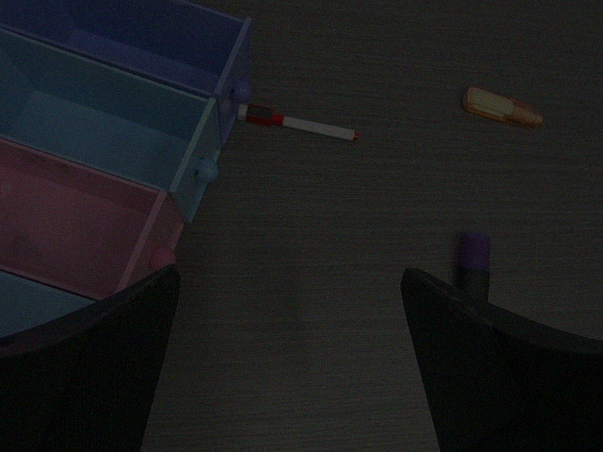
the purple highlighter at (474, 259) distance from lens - 0.315 m
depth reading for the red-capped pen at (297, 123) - 0.338 m
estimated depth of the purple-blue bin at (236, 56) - 0.265 m
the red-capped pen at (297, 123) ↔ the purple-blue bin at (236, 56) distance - 0.090 m
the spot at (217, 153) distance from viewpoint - 0.317 m
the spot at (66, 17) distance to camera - 0.323 m
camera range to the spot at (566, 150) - 0.384 m
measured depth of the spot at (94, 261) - 0.282 m
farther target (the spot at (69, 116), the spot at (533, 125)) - The spot at (533, 125)
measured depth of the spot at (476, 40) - 0.407 m
